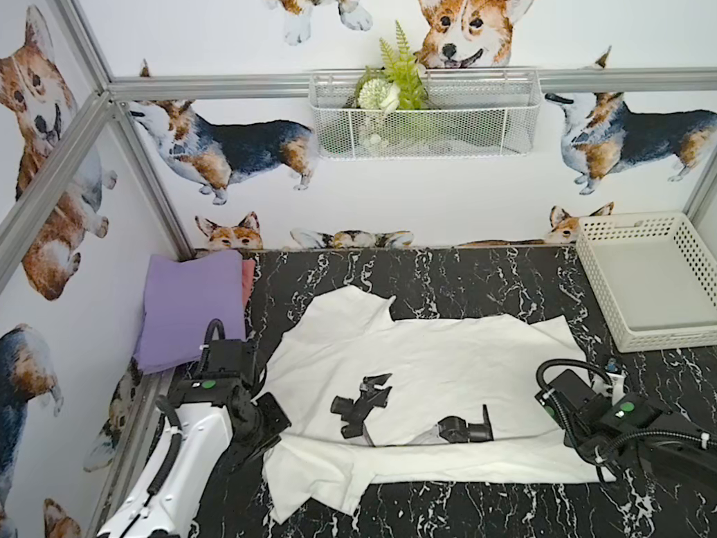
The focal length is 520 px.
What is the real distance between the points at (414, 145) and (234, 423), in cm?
56.1
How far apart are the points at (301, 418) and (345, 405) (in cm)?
8.4
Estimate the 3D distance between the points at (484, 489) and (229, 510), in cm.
42.9
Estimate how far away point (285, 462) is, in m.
0.847
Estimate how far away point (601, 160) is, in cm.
110.9
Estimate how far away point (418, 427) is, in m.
0.946
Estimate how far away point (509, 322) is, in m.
1.100
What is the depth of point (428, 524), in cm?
84.3
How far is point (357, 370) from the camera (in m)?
1.030
